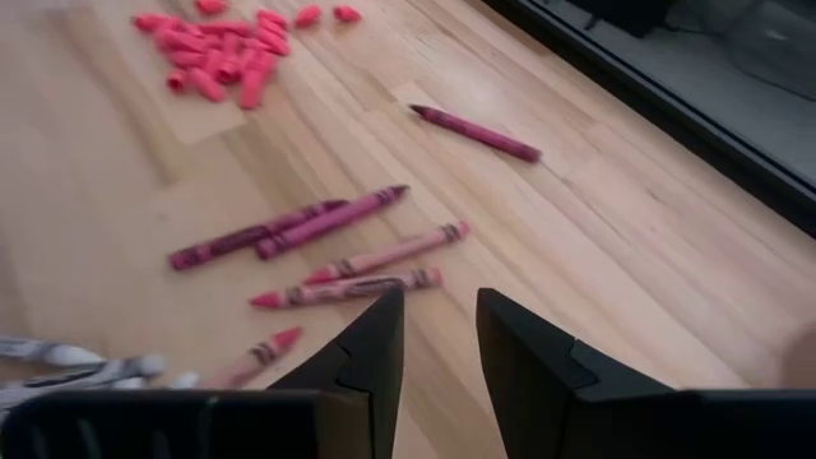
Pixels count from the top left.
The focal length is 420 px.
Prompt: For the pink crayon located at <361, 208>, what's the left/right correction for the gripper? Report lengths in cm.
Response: Left by 3.5cm

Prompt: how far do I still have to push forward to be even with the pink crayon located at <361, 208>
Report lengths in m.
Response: 0.118m

